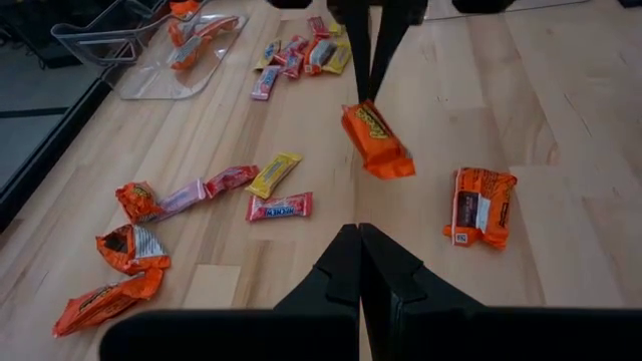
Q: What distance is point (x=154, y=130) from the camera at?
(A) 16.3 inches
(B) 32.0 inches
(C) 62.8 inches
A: A
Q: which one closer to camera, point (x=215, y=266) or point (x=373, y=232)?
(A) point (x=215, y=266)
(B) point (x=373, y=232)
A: B
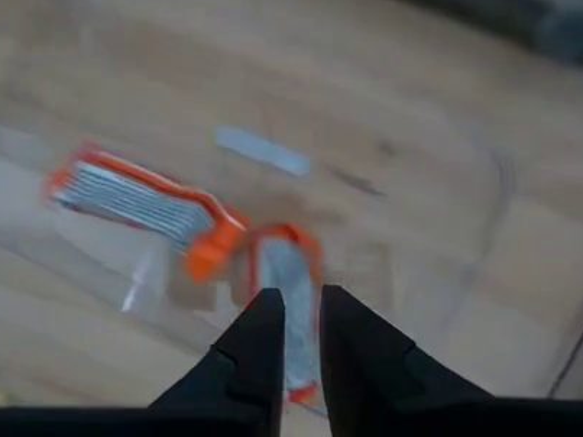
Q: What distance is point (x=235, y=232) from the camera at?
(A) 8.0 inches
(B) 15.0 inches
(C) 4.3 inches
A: A
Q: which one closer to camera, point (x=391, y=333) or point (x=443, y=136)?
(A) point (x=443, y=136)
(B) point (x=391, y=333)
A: B
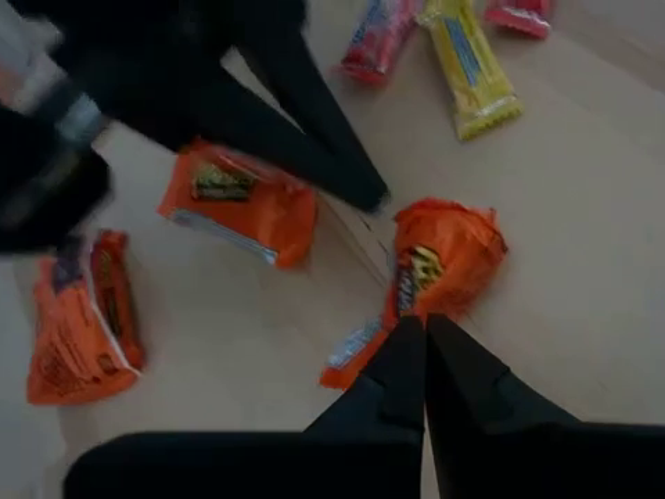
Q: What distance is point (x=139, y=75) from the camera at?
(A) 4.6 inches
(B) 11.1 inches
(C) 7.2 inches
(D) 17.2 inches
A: A
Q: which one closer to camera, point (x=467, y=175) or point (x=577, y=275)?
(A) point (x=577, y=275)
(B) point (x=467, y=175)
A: A
